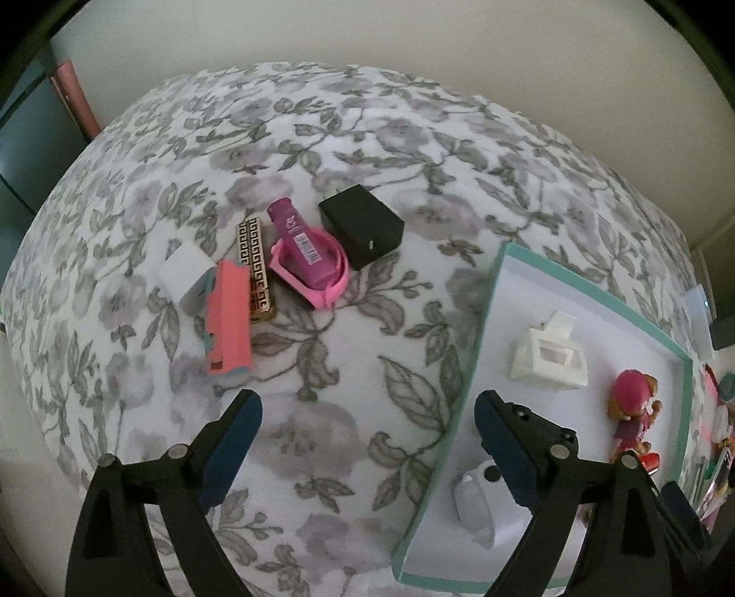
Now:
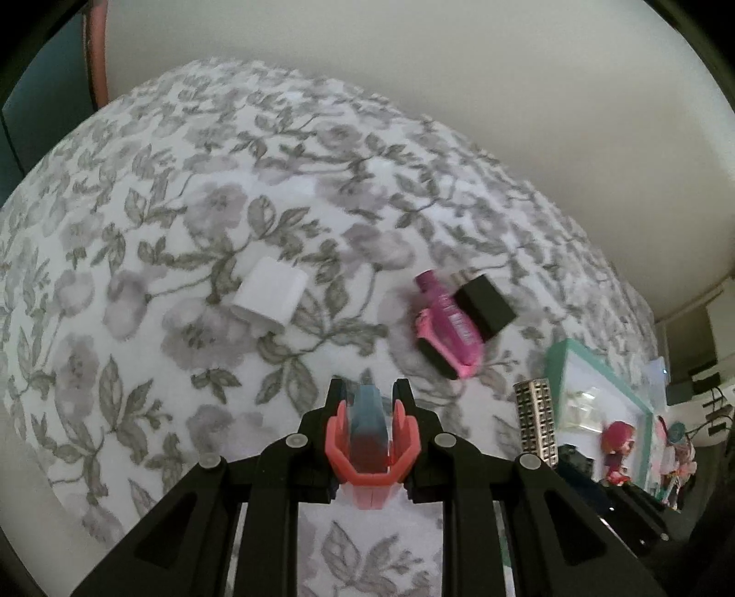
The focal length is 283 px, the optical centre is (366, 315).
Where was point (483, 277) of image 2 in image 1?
[359, 188]
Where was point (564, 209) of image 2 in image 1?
[535, 117]
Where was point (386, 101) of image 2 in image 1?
[311, 65]
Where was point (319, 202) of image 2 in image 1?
[212, 173]
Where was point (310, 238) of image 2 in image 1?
[197, 205]
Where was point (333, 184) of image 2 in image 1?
[226, 153]
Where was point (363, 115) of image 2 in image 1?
[281, 85]
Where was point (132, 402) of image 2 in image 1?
[82, 359]
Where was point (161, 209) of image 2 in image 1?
[109, 216]
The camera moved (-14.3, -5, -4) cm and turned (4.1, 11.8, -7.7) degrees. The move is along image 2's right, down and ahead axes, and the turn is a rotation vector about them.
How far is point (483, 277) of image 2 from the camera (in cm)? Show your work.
In image 1: (359, 188)
Lens distortion: too large to triangulate
Depth ~ 23.9 cm
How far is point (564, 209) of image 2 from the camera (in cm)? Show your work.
In image 1: (535, 117)
Lens distortion: too large to triangulate
Depth ~ 42.4 cm
